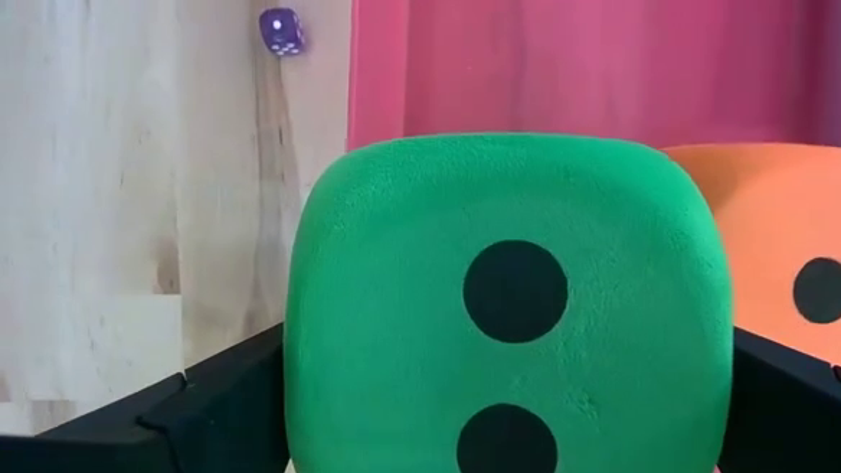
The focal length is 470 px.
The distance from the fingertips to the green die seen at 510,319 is 35 millimeters.
